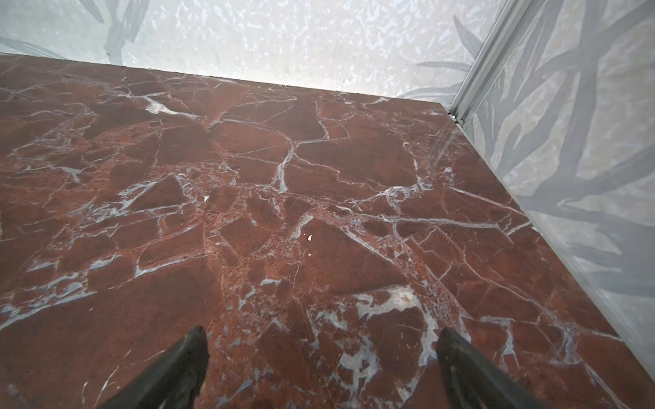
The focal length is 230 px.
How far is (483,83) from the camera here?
40.7 centimetres

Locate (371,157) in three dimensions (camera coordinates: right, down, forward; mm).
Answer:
(66, -56, 290)

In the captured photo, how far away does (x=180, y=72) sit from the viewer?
1.172 ft

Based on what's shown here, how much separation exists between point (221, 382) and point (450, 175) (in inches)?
11.92

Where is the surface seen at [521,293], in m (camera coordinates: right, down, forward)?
(0.175, 0.071, 0.198)

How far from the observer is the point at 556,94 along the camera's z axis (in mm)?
309

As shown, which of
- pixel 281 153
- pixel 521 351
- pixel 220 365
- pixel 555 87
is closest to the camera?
pixel 220 365

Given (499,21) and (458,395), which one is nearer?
(458,395)

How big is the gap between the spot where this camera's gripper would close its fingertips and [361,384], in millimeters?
74

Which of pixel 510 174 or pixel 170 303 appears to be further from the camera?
pixel 510 174

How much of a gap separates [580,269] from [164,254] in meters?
0.438

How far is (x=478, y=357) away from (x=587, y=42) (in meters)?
0.413

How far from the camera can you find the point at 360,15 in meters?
0.356

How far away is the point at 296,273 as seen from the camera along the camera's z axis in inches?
7.13

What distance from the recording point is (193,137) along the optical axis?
266mm

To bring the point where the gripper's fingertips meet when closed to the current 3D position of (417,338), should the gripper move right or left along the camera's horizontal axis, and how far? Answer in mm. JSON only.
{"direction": "right", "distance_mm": 65}

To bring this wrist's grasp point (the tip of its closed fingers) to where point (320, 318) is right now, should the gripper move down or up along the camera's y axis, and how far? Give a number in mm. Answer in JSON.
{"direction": "down", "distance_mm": 24}

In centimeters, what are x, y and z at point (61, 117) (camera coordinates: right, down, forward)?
(-28.9, -9.2, 25.7)

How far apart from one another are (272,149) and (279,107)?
93mm

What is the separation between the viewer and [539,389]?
0.507 ft

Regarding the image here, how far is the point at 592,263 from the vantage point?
0.259 m

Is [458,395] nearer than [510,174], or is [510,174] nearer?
[458,395]

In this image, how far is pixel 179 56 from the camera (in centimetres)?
37.5

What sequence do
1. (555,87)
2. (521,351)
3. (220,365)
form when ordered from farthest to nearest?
(555,87), (521,351), (220,365)

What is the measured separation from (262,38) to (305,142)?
0.205 m

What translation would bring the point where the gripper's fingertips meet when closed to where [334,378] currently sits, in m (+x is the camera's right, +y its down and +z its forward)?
(0.004, 0.049, 0.048)

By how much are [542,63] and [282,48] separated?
15.17 inches
